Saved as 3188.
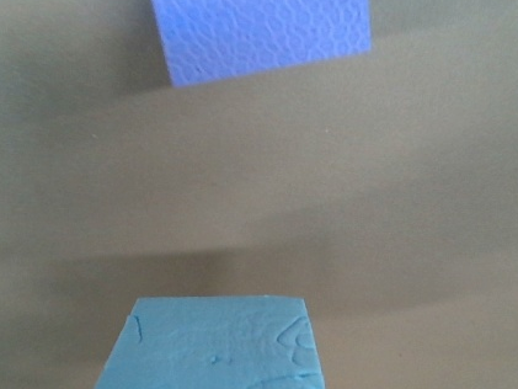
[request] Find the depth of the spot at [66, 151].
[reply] 209 mm
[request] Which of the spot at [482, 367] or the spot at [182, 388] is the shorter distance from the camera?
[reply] the spot at [182, 388]
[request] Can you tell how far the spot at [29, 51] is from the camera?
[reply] 193 mm
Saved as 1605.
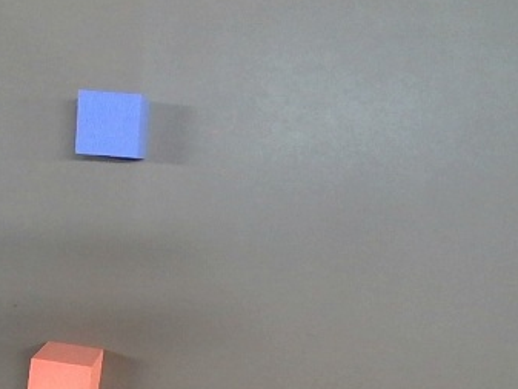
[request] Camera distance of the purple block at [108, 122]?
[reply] 558 mm
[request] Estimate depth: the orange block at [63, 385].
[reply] 570 mm
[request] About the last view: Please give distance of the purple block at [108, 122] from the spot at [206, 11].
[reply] 158 mm
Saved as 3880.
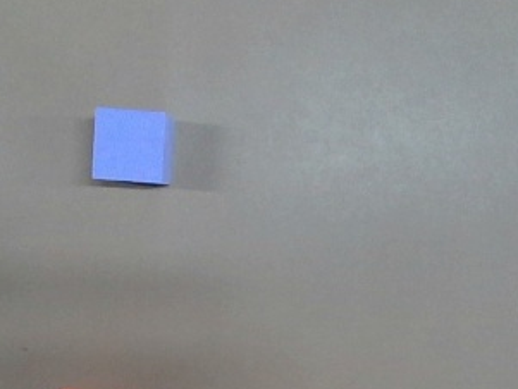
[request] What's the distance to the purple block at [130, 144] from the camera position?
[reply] 568 mm
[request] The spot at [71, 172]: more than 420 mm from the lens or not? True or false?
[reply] true
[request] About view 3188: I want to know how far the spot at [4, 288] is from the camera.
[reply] 234 mm
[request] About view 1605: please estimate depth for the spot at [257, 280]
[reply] 636 mm
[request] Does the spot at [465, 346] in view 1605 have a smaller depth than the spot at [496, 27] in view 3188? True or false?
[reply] false
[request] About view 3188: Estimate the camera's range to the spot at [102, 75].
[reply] 198 mm
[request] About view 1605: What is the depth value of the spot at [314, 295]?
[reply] 641 mm
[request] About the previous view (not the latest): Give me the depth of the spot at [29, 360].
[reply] 628 mm
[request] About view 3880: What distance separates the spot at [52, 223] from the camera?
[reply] 630 mm
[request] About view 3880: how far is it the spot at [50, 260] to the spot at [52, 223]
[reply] 36 mm
